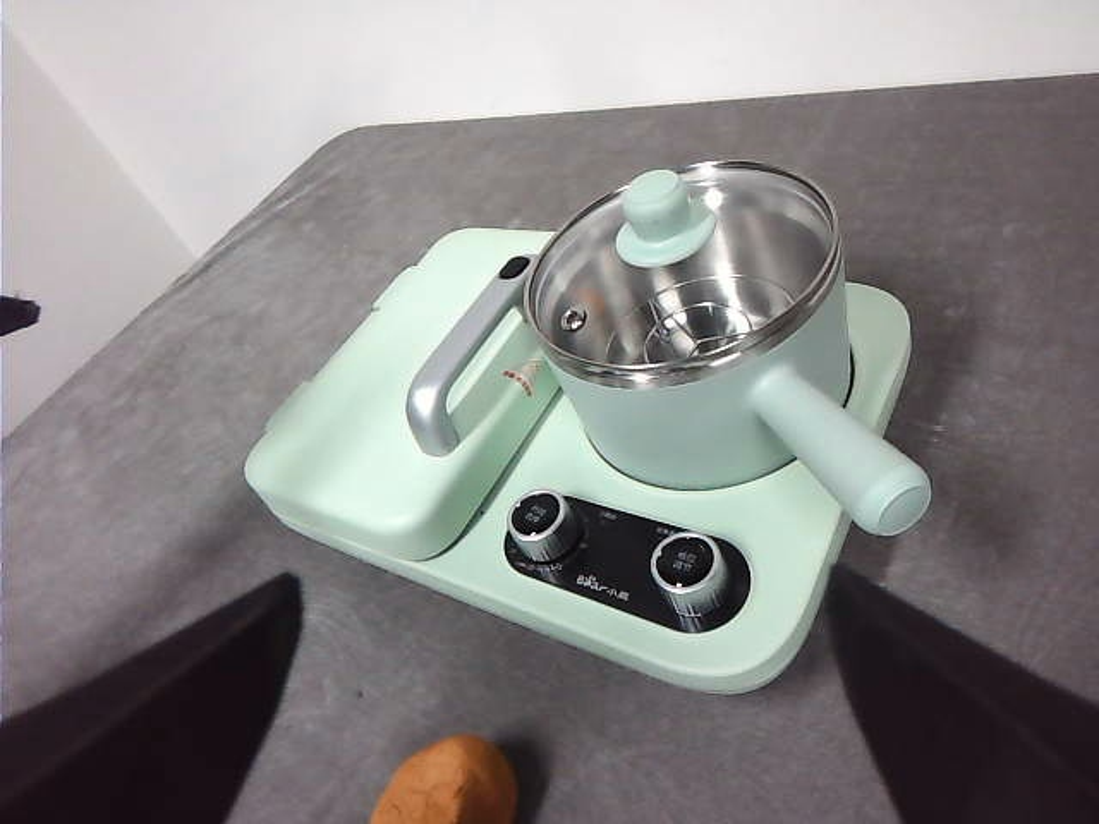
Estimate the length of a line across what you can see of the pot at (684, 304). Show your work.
Real span ≈ 17.5 cm
Edge pixels: (662, 484), (719, 162)
Span in pixels = √((719 - 662)² + (484 - 162)²) = 327 px
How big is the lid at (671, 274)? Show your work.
Real span ≈ 15.4 cm
Edge pixels: (538, 331), (832, 208)
Span in pixels = √((832 - 538)² + (331 - 208)²) = 319 px
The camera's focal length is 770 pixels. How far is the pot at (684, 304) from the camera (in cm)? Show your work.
Distance from the camera = focal length · real span / span in pixels = 770 · 17.5 / 327 = 41.2 cm
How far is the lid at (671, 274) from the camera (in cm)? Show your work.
Distance from the camera = focal length · real span / span in pixels = 770 · 15.4 / 319 = 37.2 cm
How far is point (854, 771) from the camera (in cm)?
34.1
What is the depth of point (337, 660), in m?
0.475
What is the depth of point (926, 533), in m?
0.402
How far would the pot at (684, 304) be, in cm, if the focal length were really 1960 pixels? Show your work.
Distance from the camera = focal length · real span / span in pixels = 1960 · 17.5 / 327 = 104.9 cm
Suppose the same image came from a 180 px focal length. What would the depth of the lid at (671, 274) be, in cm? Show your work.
Distance from the camera = focal length · real span / span in pixels = 180 · 15.4 / 319 = 8.7 cm
